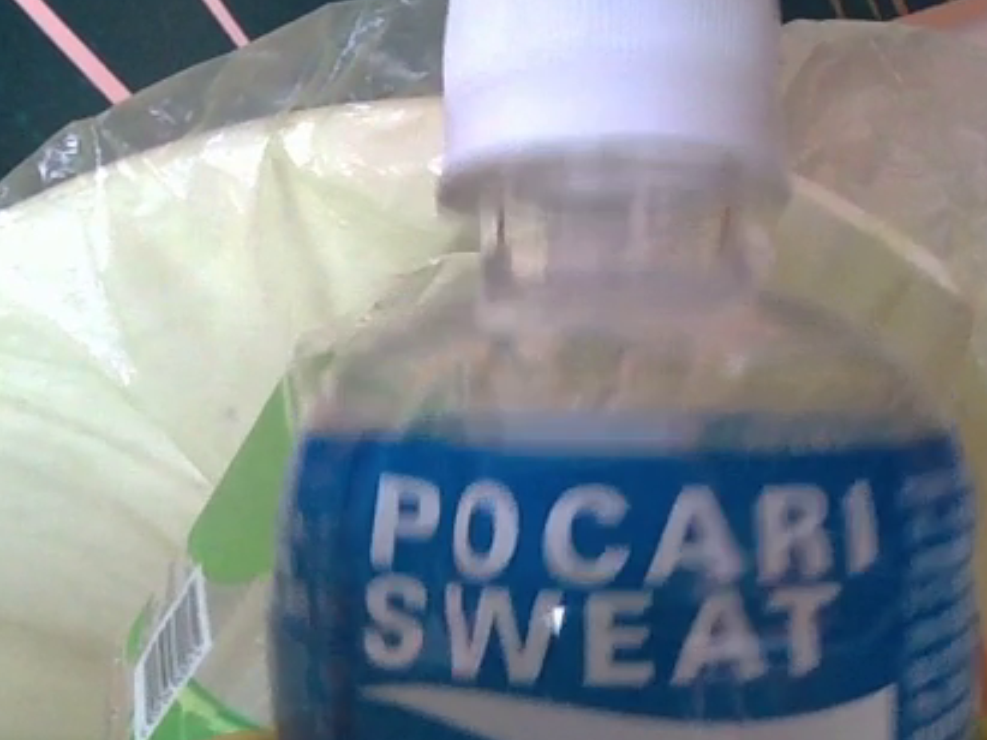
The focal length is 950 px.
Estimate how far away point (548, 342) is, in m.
0.072
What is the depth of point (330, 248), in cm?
20.0
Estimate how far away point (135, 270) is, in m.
0.192
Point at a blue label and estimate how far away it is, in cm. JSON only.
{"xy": [618, 659], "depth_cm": 6.3}
